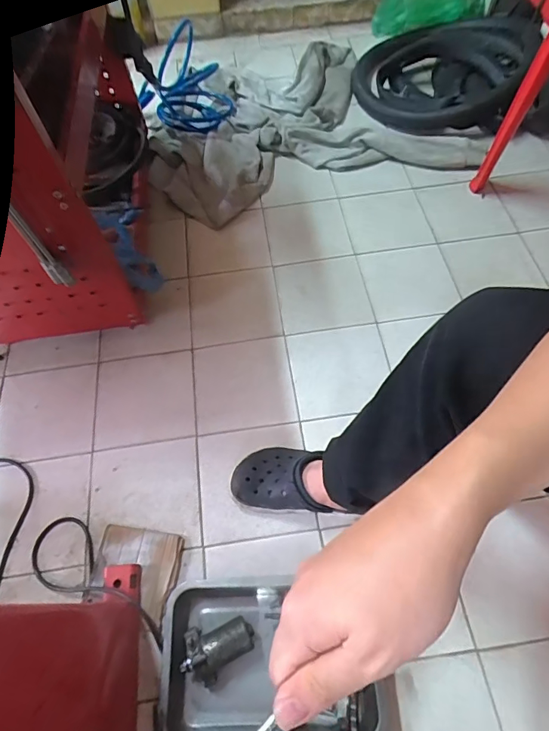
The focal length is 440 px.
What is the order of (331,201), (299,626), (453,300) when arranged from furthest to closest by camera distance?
(331,201) > (453,300) > (299,626)

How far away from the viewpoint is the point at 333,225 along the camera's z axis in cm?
113.4

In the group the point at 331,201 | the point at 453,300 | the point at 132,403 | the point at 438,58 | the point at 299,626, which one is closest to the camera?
the point at 299,626

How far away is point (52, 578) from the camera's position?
0.74m

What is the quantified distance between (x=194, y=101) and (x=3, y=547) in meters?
1.34

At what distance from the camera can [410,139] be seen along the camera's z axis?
4.085 ft

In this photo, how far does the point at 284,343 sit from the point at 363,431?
1.376 ft

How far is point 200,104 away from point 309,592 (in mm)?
1524

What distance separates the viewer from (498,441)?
0.21m

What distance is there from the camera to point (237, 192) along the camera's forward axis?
117.5cm

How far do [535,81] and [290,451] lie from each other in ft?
2.97

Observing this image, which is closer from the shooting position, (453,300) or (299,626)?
(299,626)

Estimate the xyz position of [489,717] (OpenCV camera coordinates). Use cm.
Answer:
(30.4, 50.0, 61.9)

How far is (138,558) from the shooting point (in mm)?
747

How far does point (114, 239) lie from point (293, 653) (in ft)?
2.94

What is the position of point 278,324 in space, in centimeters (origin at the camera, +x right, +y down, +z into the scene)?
(0.9, -9.1, 96.3)

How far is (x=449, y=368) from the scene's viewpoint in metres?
0.37

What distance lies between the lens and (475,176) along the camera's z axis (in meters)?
1.15

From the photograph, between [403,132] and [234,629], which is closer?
[234,629]

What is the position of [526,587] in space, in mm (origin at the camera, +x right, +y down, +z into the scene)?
(398, 352, 691)

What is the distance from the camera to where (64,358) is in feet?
3.18

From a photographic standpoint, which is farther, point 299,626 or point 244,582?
point 244,582

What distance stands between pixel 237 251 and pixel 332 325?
0.32 meters
